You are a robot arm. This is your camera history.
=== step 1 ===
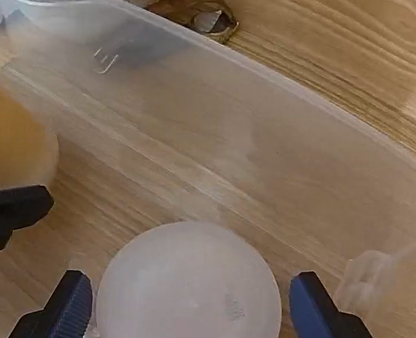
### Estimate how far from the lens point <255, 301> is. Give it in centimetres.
~12.3 cm

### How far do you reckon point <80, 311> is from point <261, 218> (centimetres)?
~9.9 cm

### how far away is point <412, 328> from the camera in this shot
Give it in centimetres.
~15.8 cm

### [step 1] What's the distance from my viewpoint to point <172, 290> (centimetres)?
~12.3 cm

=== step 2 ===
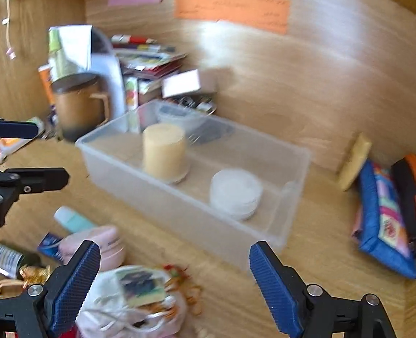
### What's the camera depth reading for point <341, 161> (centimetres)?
~37.0 cm

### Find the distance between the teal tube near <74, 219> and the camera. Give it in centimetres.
~22.2 cm

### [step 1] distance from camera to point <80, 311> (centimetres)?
~10.1 cm

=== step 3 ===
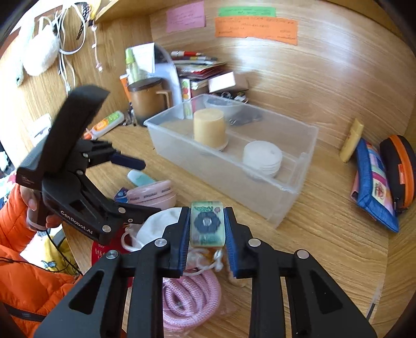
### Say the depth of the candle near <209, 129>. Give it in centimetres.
~26.3 cm

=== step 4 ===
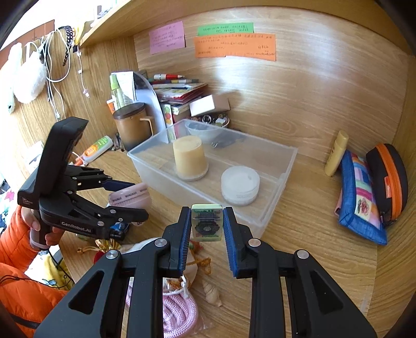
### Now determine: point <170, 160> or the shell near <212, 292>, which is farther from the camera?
point <170, 160>

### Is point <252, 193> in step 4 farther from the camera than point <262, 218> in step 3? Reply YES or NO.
YES

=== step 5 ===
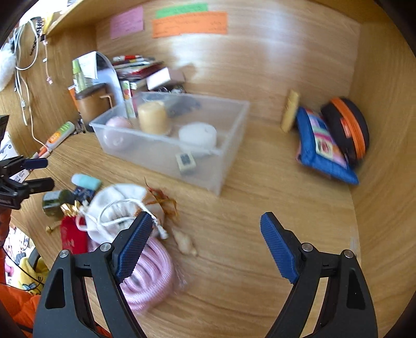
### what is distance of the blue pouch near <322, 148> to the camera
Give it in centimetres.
~20.6 cm

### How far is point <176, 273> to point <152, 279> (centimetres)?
~2.8 cm

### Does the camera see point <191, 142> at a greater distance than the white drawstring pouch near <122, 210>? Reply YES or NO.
YES

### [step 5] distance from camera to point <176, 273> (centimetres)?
~13.9 cm

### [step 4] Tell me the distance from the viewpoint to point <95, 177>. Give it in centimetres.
~19.9 cm

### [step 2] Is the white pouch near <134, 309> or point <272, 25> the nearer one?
the white pouch near <134, 309>

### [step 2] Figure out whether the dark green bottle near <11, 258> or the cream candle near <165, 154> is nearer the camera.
the dark green bottle

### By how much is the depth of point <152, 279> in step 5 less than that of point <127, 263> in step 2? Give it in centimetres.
8.4 cm

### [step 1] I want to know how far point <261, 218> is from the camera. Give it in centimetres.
~17.5 cm

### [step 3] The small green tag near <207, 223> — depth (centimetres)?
~10.9 cm

